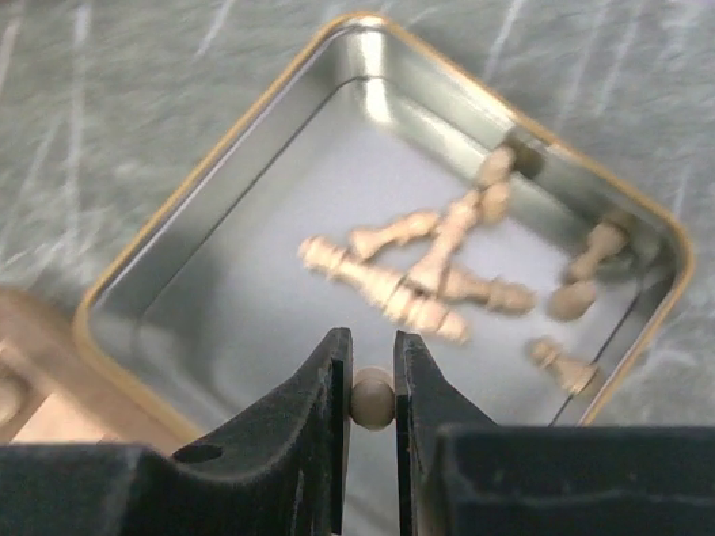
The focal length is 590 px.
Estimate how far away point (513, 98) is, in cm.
30.7
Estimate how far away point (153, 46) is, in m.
0.312
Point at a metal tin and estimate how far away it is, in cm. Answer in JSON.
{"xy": [358, 144], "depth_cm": 29.7}
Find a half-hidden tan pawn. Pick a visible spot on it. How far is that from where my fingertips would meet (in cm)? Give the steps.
Where the fingertips would meet: at (377, 348), depth ≈ 14.9 cm
Half-hidden tan pawn: at (570, 371), depth ≈ 26.2 cm
Forward = object depth - fingertip depth = 26.2 - 14.9 = 11.3 cm
Right of the fingertips ≈ 8.2 cm
Down from the fingertips ≈ 2.5 cm
Distance = √(forward² + right² + down²) = √(11.3² + 8.2² + 2.5²) = 14.2 cm
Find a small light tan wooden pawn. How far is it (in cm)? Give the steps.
Location: (426, 273)
Opposite edges: (419, 288), (478, 192)
Size in pixels = √((478 - 419)² + (288 - 192)²) = 113 px
True size ≈ 5.4 cm
Depth = focal length · true size / size in pixels = 590 · 5.4 / 113 = 28.2 cm
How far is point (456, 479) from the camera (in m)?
0.033
